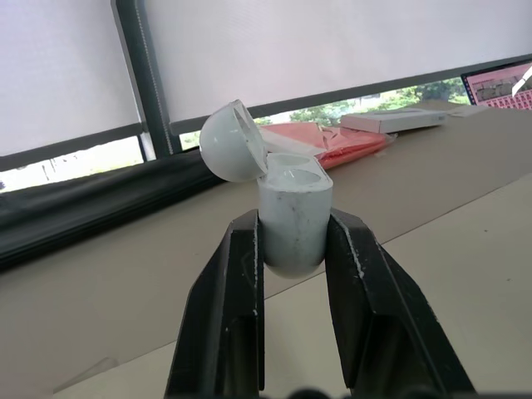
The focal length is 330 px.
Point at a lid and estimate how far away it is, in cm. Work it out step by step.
Position in the image: (231, 145)
Edges: (215, 112), (248, 180)
Apparent size = sqrt((248 - 215)**2 + (180 - 112)**2) = 76 px
Real size ~ 1.9 cm
Distance = focal length * real size / apparent size = 330 * 1.9 / 76 = 8.2 cm
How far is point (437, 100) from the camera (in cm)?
76.1
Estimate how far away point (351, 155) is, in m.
0.445
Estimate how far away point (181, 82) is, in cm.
68.3
